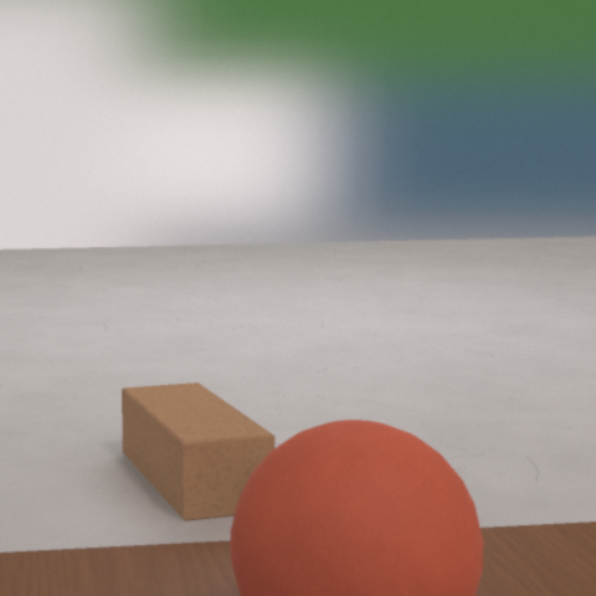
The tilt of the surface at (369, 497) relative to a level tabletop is 50°.
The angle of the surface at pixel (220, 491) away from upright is 0°.
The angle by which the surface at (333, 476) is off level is 38°.
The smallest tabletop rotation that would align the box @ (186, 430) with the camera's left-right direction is 68°.
